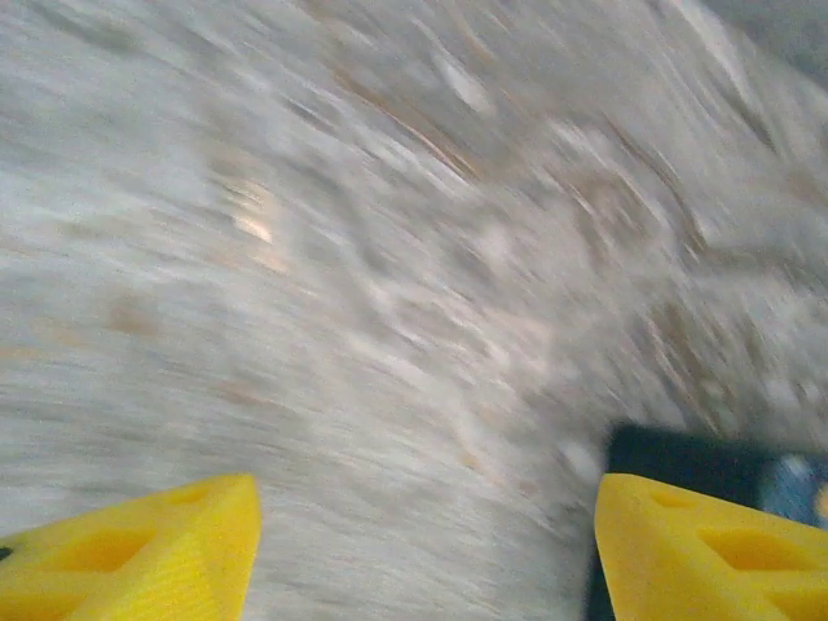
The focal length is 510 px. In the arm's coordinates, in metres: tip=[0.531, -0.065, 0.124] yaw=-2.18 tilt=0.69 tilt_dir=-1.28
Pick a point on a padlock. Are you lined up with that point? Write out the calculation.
Padlock: pixel (681, 454)
Going straight down, the gripper lands at: (293, 422)
Error right in the image ≈ 0.155 m
Error up in the image ≈ -0.019 m
Image right, in the arm's axes = (cos(yaw), sin(yaw)) = (cos(-2.18), sin(-2.18)) = (-0.572, -0.820)
Image up, in the arm's axes = (-sin(yaw), cos(yaw)) = (0.820, -0.572)
Move = error right × image right + error up × image up = 0.155 × (-0.572, -0.820) + (-0.019) × (0.820, -0.572) = (-0.104, -0.116) m
Target = tip + move = (0.531, -0.065) + (-0.104, -0.116) = (0.427, -0.181) m
Length of the move = √((-0.104)² + (-0.116)²) = 0.156 m
Lined up (within 0.02 m)? 0.156 ≥ 0.02, so no
